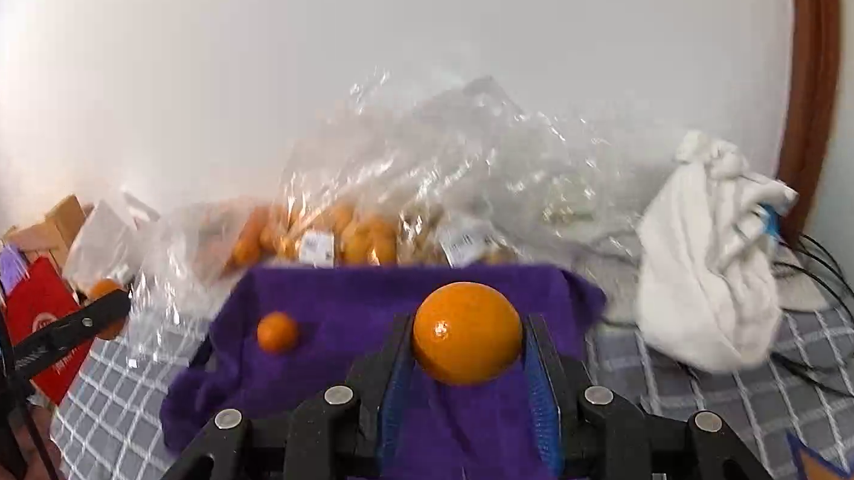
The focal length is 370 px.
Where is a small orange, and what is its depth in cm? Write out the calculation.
Pixel: (465, 327)
Endpoints: (413, 333), (521, 333)
Span in pixels = 521 − 413 = 108 px
Actual span ≈ 3.2 cm
Distance = focal length × actual span / span in pixels = 370 × 3.2 / 108 = 11.0 cm
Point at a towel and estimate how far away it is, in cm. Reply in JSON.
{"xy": [465, 467], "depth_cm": 21.0}
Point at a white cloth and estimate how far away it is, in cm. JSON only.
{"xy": [707, 305], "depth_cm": 21.9}
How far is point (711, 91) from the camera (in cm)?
37.2
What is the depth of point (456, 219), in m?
0.381
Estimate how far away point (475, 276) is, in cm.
32.8
